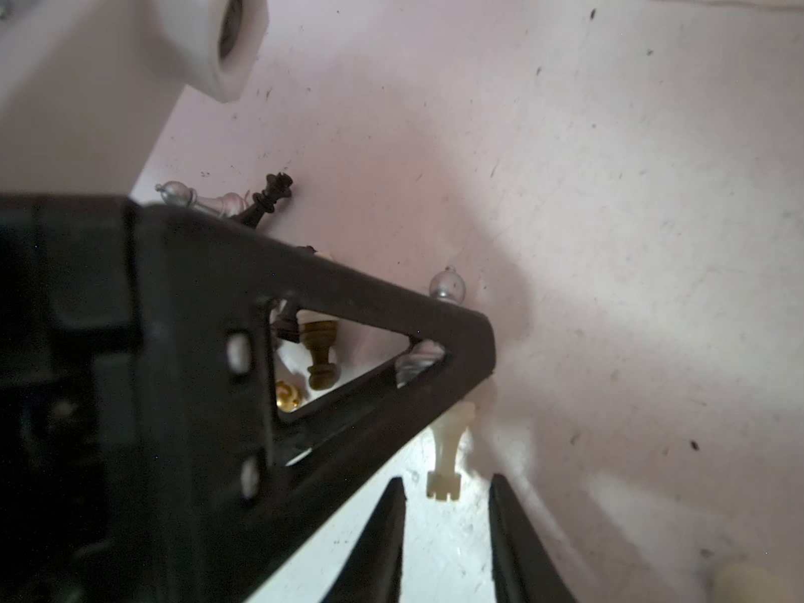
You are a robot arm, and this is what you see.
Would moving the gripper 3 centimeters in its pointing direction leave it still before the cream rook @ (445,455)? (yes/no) no
